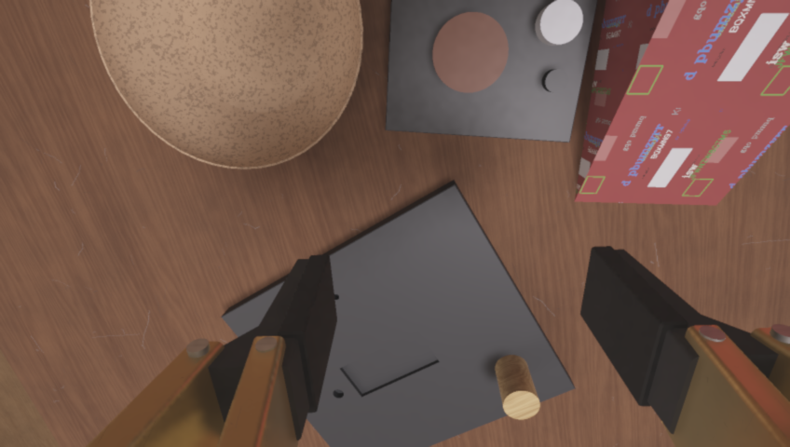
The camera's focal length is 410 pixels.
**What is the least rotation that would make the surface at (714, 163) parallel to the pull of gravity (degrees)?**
57°

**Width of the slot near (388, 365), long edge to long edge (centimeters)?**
3.0 cm

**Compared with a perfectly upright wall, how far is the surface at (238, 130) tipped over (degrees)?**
51°

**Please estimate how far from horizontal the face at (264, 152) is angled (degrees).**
57°

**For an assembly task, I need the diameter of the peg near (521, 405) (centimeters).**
2.2 cm

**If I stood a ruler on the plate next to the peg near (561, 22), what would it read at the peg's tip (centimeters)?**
1.1 cm

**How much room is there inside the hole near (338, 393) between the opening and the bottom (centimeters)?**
0.5 cm

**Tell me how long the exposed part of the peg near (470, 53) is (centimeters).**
0.6 cm

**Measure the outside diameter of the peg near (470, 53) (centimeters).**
4.0 cm

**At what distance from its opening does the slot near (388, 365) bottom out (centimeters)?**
0.3 cm

